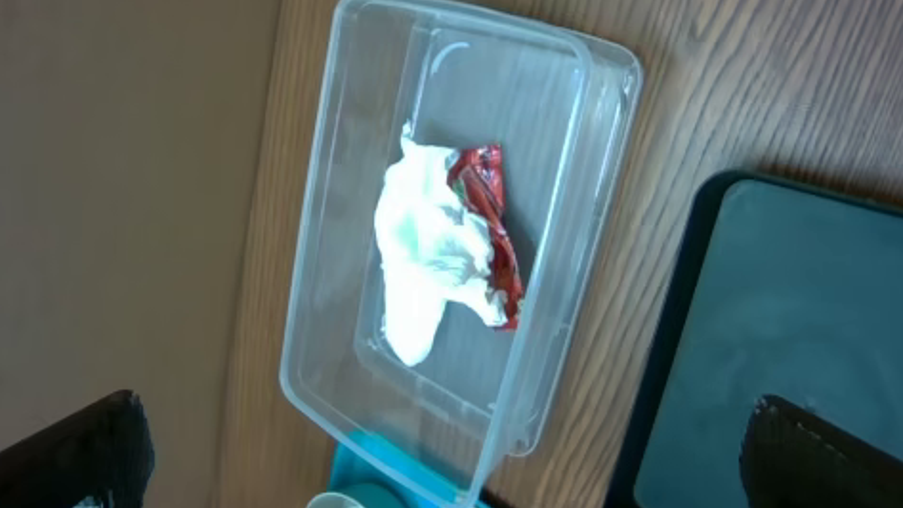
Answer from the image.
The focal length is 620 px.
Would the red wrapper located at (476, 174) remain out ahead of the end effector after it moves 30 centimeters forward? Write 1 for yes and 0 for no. 1
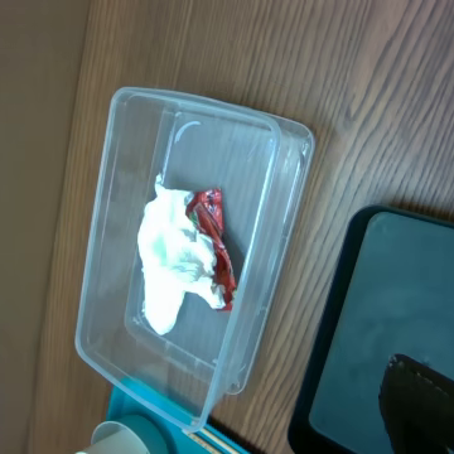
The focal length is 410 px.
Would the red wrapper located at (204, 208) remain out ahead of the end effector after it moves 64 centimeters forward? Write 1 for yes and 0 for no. 0
